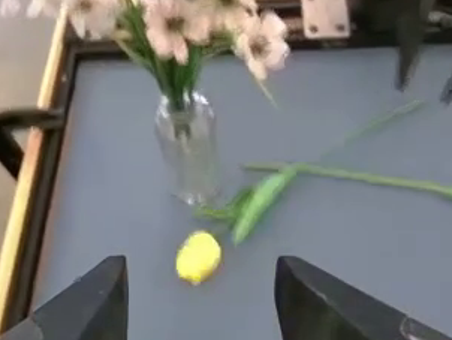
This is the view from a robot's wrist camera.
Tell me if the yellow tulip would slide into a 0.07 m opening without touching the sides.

yes

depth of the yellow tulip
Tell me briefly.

About 0.451 m.

